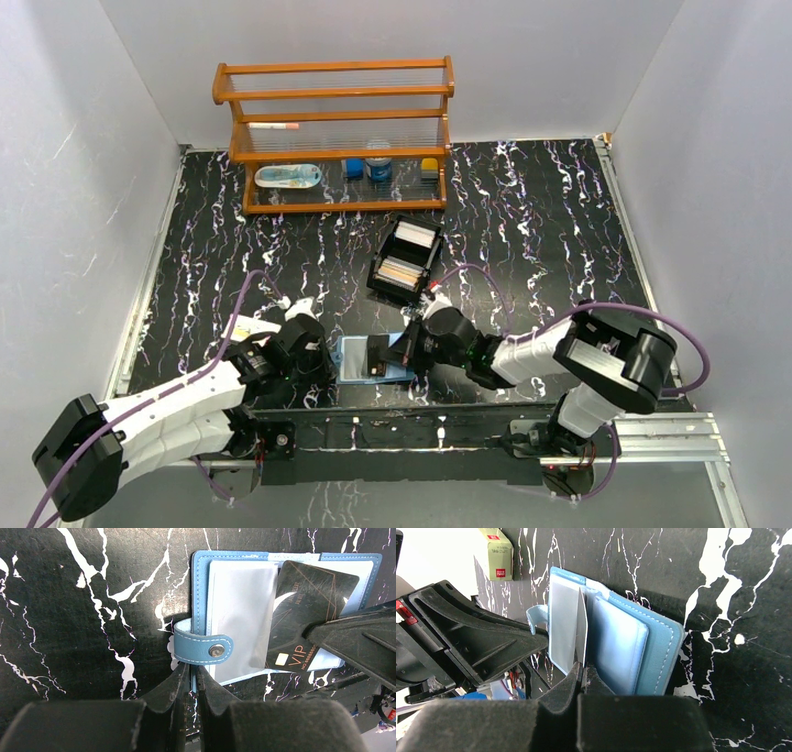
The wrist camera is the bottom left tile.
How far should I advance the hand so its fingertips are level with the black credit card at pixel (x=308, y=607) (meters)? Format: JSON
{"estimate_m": 0.033}
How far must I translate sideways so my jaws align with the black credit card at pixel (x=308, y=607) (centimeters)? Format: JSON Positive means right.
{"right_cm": 8.7}
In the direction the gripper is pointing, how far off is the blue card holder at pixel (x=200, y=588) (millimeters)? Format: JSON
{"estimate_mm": 25}
